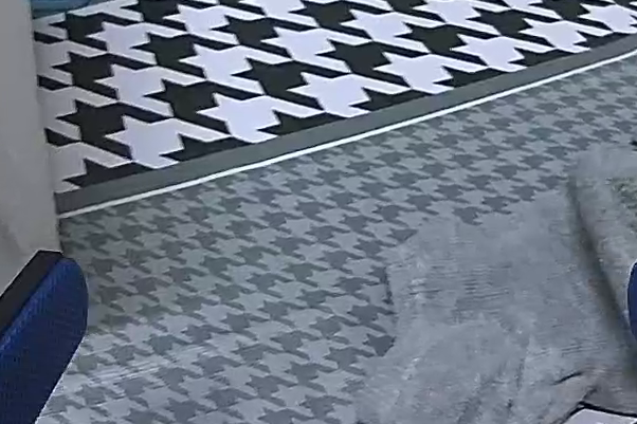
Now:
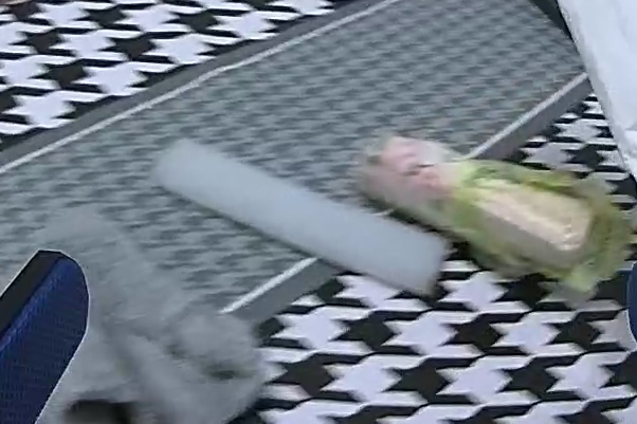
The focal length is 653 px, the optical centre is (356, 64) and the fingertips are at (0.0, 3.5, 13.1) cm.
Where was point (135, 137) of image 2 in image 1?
[598, 94]
